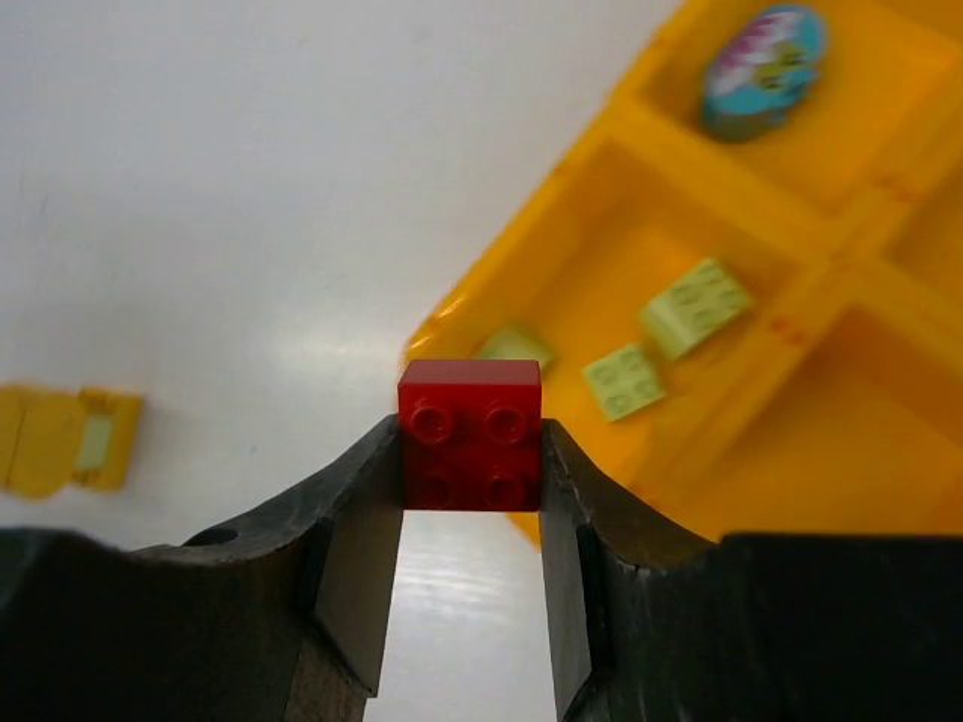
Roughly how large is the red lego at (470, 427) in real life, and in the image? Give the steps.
True span ≈ 3.5 cm
Endpoints: (470, 360), (470, 509)
Span in the image = 509 - 360 = 149 px
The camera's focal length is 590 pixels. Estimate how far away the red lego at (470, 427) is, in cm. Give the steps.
Depth = focal length · true span / span in the image = 590 · 3.5 / 149 = 13.9 cm
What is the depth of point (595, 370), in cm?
29.6
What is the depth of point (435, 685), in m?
0.320
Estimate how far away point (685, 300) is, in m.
0.288
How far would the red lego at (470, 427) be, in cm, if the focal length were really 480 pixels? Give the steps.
Depth = focal length · true span / span in the image = 480 · 3.5 / 149 = 11.3 cm
